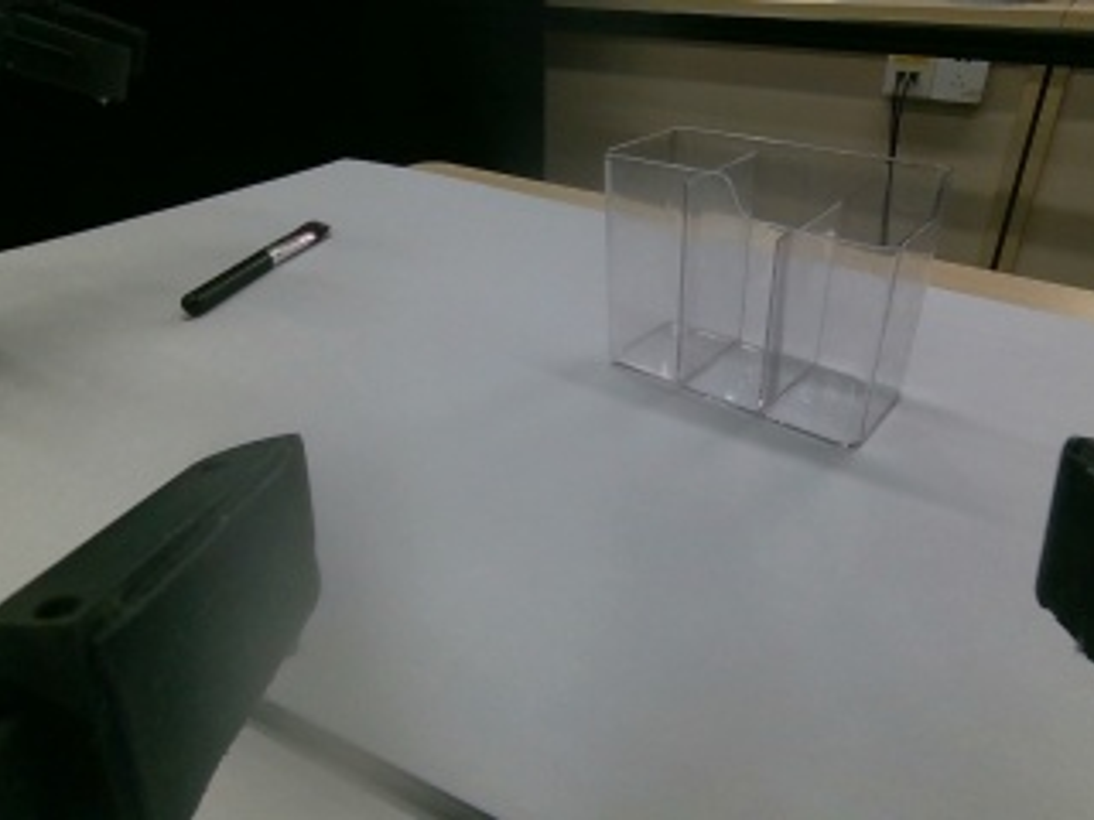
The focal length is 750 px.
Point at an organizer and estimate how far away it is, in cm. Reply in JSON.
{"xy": [770, 234], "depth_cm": 27.5}
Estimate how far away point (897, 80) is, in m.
1.36
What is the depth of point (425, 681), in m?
0.21
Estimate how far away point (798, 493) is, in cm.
27.7
